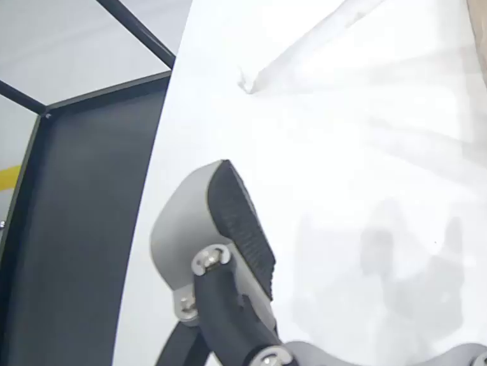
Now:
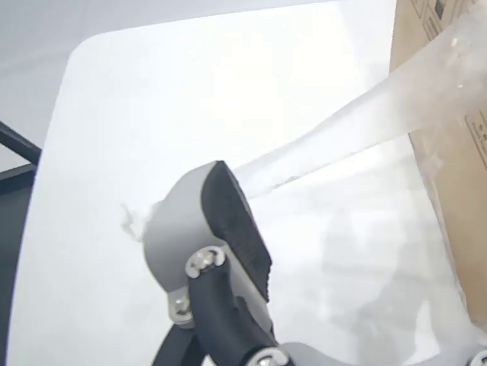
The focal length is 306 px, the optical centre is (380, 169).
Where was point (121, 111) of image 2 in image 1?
[238, 8]
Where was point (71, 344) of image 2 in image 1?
[196, 158]
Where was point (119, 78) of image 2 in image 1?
out of view
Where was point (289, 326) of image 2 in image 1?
[347, 164]
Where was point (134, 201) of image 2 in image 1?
[244, 70]
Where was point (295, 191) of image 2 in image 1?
[364, 69]
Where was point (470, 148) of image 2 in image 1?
out of view
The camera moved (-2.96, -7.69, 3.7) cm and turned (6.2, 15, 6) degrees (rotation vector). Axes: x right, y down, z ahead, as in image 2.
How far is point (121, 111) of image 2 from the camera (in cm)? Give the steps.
In image 1: (238, 8)
Lens distortion: too large to triangulate
Depth by eye ≈ 27.4 cm
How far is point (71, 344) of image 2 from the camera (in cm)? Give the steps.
In image 1: (196, 158)
Lens distortion: too large to triangulate
Depth by eye ≈ 18.6 cm
